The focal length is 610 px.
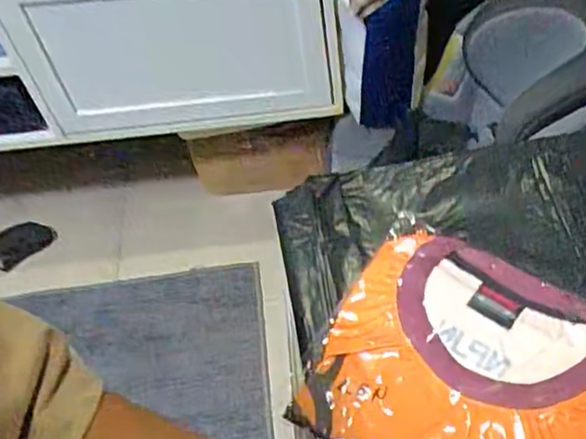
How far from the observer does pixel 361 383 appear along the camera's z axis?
44.2 cm

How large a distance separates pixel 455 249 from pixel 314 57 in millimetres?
886

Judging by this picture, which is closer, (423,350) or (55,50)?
(423,350)

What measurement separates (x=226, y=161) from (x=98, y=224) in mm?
354

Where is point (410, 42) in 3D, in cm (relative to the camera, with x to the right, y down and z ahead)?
(24.3, -33.7, 125.9)

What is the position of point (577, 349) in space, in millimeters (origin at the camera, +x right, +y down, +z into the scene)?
(216, 97, 426)

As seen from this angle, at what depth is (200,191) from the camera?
5.568 ft

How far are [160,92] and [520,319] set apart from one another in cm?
104.9

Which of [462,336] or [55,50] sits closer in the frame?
[462,336]

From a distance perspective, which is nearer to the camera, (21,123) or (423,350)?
(423,350)

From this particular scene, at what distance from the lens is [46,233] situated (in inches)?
66.39

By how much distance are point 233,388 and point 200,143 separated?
63.3 centimetres

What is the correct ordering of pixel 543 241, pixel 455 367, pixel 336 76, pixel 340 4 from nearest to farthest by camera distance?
pixel 455 367, pixel 543 241, pixel 340 4, pixel 336 76

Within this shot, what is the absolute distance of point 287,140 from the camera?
154.8 centimetres

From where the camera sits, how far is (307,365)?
46.6 centimetres

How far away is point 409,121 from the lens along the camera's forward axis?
1.382m

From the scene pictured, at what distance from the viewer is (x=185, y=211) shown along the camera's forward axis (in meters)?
1.665

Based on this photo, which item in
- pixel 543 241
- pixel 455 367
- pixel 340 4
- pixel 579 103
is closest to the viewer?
pixel 455 367

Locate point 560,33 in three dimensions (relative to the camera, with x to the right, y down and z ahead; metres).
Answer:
(0.498, -0.340, 1.130)

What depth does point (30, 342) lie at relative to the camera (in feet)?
1.283

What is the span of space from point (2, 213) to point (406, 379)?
1464mm

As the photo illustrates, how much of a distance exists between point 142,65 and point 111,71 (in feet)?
0.197

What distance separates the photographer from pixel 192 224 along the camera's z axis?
5.430 feet
